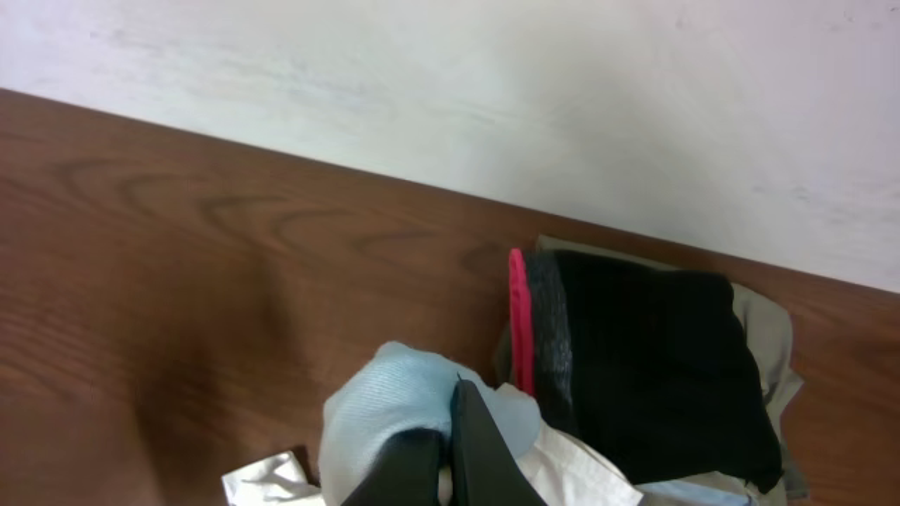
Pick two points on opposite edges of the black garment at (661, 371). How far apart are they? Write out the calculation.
Physical span ≈ 22.1 cm
Edges: (535, 362), (758, 378)
Span in pixels = √((758 − 535)² + (378 − 362)²) = 224 px
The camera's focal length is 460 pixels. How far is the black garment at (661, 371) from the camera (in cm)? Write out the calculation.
Distance from the camera = focal length × physical span ÷ span in pixels = 460 × 22.1 ÷ 224 = 45.4 cm
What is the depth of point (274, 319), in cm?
51.6
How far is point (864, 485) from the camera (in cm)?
47.3
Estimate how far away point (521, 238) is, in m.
0.580
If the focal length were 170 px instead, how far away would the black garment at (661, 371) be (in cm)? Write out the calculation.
Distance from the camera = focal length × physical span ÷ span in pixels = 170 × 22.1 ÷ 224 = 16.8 cm
